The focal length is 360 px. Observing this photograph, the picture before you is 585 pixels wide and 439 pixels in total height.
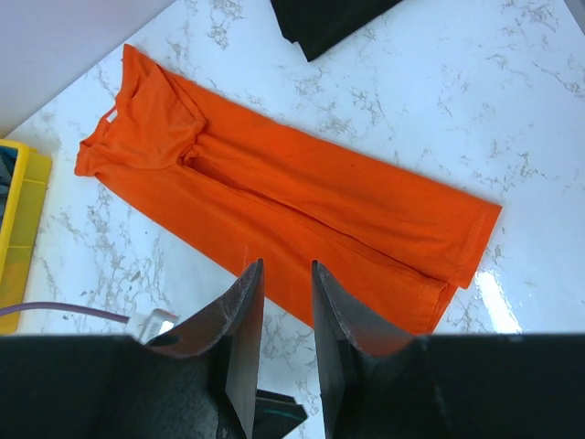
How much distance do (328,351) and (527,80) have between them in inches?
15.47

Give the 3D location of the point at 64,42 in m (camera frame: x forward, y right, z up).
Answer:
(0.593, -0.380, 0.299)

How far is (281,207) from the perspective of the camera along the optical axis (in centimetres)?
45.2

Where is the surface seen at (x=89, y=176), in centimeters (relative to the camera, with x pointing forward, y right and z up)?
(62.9, -35.8, 7.7)

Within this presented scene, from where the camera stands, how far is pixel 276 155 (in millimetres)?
459

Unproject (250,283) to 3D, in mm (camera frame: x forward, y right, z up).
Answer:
(117, -13, -21)

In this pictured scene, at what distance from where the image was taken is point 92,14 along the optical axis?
0.560 meters

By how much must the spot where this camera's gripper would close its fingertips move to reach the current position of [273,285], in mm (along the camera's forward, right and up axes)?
(298, -19, -61)

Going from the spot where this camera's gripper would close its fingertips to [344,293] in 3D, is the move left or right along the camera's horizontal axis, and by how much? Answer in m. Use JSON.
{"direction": "right", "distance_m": 0.018}

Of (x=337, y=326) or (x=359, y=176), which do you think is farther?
(x=359, y=176)

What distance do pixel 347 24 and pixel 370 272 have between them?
29.6cm

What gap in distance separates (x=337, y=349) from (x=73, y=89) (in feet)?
2.579

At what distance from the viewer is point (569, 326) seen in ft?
1.063

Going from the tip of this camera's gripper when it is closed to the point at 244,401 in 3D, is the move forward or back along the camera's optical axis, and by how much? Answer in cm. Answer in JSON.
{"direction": "back", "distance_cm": 5.8}

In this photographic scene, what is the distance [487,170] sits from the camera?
364 mm

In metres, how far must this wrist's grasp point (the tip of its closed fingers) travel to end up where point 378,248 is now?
0.265

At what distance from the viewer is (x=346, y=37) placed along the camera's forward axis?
443 millimetres

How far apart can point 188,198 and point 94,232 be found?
0.749ft

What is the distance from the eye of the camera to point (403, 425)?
41 mm

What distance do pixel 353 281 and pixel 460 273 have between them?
112 mm

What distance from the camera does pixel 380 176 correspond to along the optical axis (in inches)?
15.82

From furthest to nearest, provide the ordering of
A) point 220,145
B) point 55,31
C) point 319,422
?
point 55,31 → point 220,145 → point 319,422

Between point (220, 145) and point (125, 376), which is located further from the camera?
point (220, 145)

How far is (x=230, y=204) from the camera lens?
48.1cm

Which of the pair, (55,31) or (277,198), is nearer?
(277,198)

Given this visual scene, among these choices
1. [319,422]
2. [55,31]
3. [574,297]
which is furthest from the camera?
[55,31]

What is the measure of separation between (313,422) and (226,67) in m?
0.488
